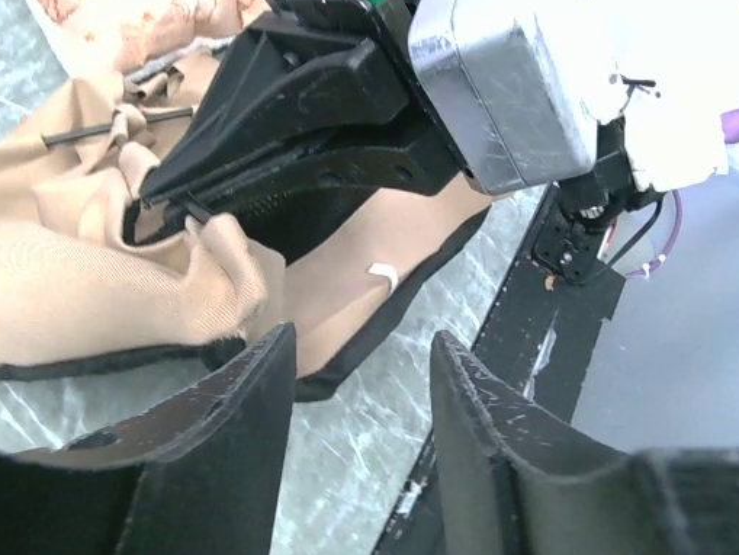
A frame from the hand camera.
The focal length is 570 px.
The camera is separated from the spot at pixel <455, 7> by 106 mm.
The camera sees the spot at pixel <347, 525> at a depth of 452 mm.
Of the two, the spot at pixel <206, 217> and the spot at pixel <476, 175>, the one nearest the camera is the spot at pixel <476, 175>.
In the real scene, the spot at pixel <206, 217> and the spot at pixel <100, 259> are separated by 41 mm, point to point.
